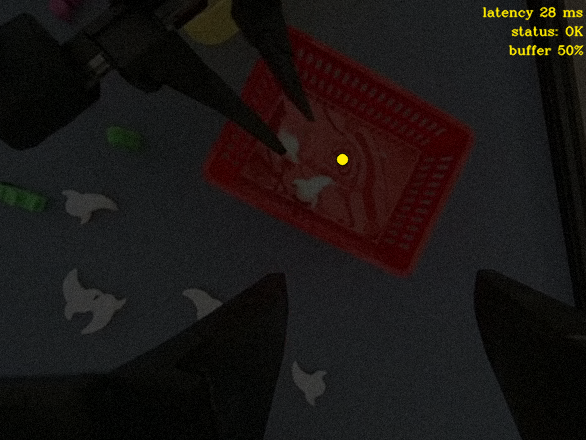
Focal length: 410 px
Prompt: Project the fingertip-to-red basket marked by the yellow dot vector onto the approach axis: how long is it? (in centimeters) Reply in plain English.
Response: 23 cm.

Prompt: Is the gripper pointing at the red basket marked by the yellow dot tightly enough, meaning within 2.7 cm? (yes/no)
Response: Yes.

